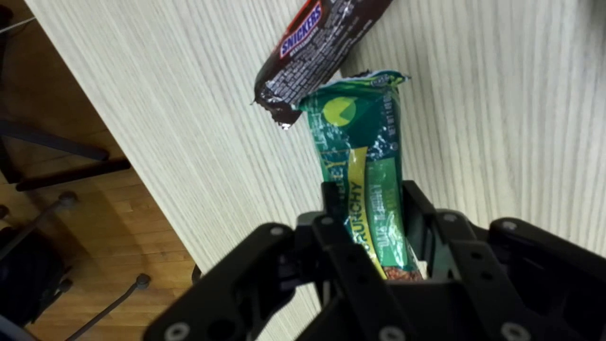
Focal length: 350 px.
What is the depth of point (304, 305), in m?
0.322
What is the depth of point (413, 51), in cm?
18.5
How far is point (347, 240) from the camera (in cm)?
10.8
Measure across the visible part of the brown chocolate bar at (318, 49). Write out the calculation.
True span: about 3.5 cm
Edges: (289, 25), (339, 66)
Apparent span = sqrt((339 - 289)^2 + (66 - 25)^2) = 65 px
